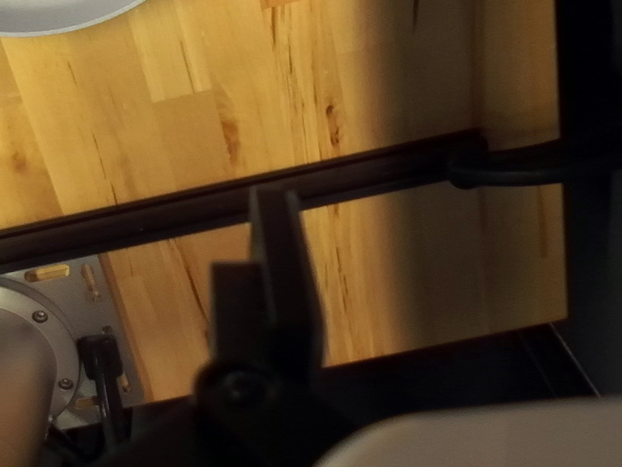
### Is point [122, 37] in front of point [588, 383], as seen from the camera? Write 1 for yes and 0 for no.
1

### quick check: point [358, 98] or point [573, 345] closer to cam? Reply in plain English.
In this photo, of point [358, 98] and point [573, 345], the one closer to the camera is point [358, 98].

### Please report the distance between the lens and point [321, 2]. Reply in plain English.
The distance between the lens and point [321, 2] is 46.7 centimeters.

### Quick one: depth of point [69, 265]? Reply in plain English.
The camera's distance to point [69, 265] comes out to 52.2 centimeters.

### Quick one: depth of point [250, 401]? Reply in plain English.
Looking through the camera, point [250, 401] is about 10.1 centimeters away.

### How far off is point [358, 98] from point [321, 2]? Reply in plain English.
Measured in 3D, the distance from point [321, 2] to point [358, 98] is 6.0 centimeters.

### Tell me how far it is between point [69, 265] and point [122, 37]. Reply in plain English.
Straight-line distance, point [69, 265] to point [122, 37]: 14.9 centimeters.

